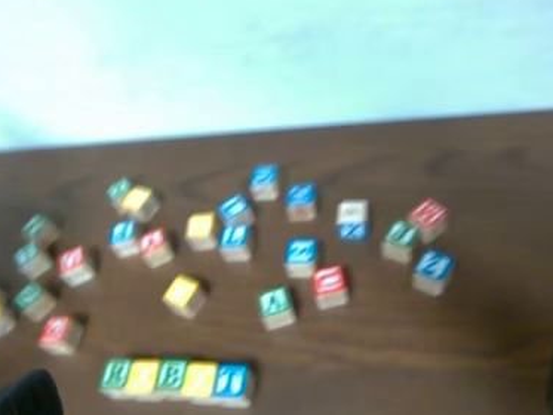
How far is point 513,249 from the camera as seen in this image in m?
0.50

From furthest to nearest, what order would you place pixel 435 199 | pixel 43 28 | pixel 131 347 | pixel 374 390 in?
1. pixel 43 28
2. pixel 435 199
3. pixel 131 347
4. pixel 374 390

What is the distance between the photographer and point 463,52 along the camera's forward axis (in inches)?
22.52

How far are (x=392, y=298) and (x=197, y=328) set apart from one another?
21.2 cm

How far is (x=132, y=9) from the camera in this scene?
1.945ft

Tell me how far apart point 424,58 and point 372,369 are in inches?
14.67

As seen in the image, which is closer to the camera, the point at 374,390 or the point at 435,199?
the point at 374,390

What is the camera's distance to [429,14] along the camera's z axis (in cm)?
54.3

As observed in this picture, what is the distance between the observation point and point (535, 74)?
58.1cm

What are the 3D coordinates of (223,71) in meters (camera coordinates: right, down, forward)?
(-0.070, -0.179, 0.645)

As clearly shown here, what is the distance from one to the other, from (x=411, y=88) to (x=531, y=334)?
1.095ft

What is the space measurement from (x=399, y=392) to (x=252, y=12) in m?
0.45

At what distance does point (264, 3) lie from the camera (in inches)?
22.14

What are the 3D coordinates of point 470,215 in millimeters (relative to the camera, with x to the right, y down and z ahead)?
(222, 9, 542)

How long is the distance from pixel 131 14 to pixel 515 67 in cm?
47.1

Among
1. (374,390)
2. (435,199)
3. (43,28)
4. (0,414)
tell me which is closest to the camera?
(0,414)

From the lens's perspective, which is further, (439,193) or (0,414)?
(439,193)

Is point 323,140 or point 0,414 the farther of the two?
point 323,140

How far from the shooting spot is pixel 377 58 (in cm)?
59.6

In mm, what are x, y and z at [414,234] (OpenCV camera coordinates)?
(146, 29, 505)

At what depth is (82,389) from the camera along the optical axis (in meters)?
0.51

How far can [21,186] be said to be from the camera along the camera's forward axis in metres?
0.76

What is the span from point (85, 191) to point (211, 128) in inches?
8.15
